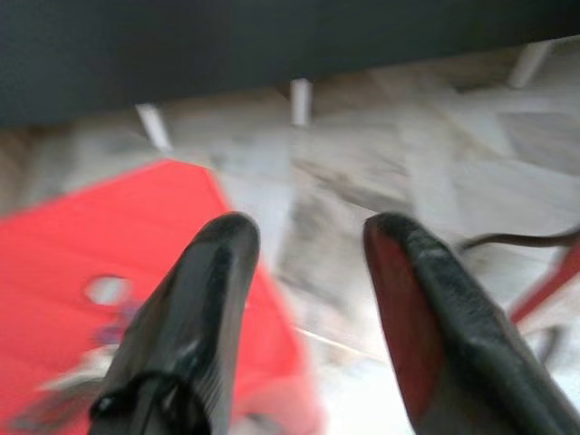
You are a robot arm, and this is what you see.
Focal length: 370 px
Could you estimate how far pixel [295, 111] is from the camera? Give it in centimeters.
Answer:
roughly 102.8 cm
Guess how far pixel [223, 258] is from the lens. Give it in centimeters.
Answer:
roughly 6.9 cm
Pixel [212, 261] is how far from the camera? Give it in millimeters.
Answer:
roughly 68 mm
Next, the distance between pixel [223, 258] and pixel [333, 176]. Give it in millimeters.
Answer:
roughly 910 mm
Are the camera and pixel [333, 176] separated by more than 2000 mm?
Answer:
no
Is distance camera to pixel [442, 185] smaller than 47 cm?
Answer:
no
